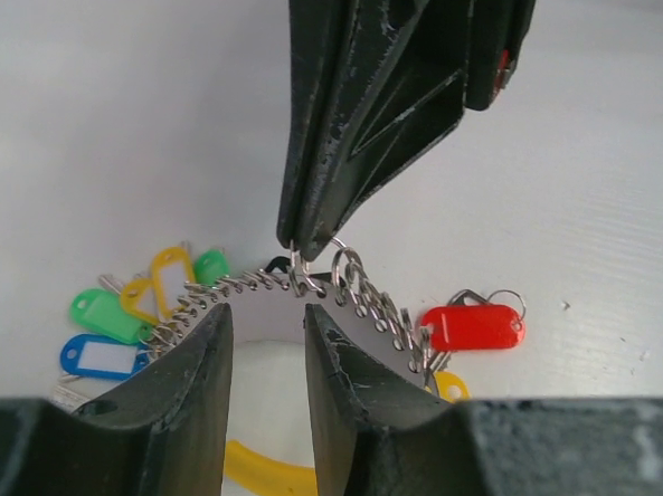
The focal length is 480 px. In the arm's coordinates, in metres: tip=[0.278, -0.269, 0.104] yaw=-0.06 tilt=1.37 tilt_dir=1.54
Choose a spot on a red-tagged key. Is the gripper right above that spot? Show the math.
Red-tagged key: pixel (476, 327)
Spot straight below the gripper: (293, 388)
Gap right in the image ≈ 0.090 m
Gap up in the image ≈ 0.024 m
Image right, in the arm's axes = (cos(yaw), sin(yaw)) = (cos(-0.06), sin(-0.06)) = (0.998, -0.060)
Image up, in the arm's axes = (-sin(yaw), cos(yaw)) = (0.060, 0.998)
Move = gap right * image right + gap up * image up = 0.090 * (0.998, -0.060) + 0.024 * (0.060, 0.998) = (0.091, 0.019) m
Target = tip + move = (0.278, -0.269) + (0.091, 0.019) = (0.369, -0.250) m
Length of the move = sqrt(0.091^2 + 0.019^2) = 0.093 m
Lined up (within 0.02 m)? 0.093 >= 0.02, so no
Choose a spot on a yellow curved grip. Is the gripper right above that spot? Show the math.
Yellow curved grip: pixel (282, 482)
Spot straight below the gripper: (293, 388)
Gap right in the image ≈ -0.003 m
Gap up in the image ≈ -0.043 m
Image right, in the arm's axes = (cos(yaw), sin(yaw)) = (cos(-0.06), sin(-0.06)) = (0.998, -0.060)
Image up, in the arm's axes = (-sin(yaw), cos(yaw)) = (0.060, 0.998)
Move = gap right * image right + gap up * image up = -0.003 * (0.998, -0.060) + (-0.043) * (0.060, 0.998) = (-0.006, -0.043) m
Target = tip + move = (0.278, -0.269) + (-0.006, -0.043) = (0.272, -0.312) m
Length of the move = sqrt((-0.006)^2 + (-0.043)^2) = 0.043 m
Lined up (within 0.02 m)? 0.043 >= 0.02, so no
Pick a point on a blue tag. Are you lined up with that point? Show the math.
Blue tag: pixel (97, 356)
Spot straight below the gripper: (293, 388)
Gap right in the image ≈ -0.101 m
Gap up in the image ≈ 0.018 m
Image right, in the arm's axes = (cos(yaw), sin(yaw)) = (cos(-0.06), sin(-0.06)) = (0.998, -0.060)
Image up, in the arm's axes = (-sin(yaw), cos(yaw)) = (0.060, 0.998)
Move = gap right * image right + gap up * image up = -0.101 * (0.998, -0.060) + 0.018 * (0.060, 0.998) = (-0.100, 0.024) m
Target = tip + move = (0.278, -0.269) + (-0.100, 0.024) = (0.178, -0.245) m
Length of the move = sqrt((-0.100)^2 + 0.024^2) = 0.103 m
Lined up (within 0.02 m)? 0.103 >= 0.02, so no
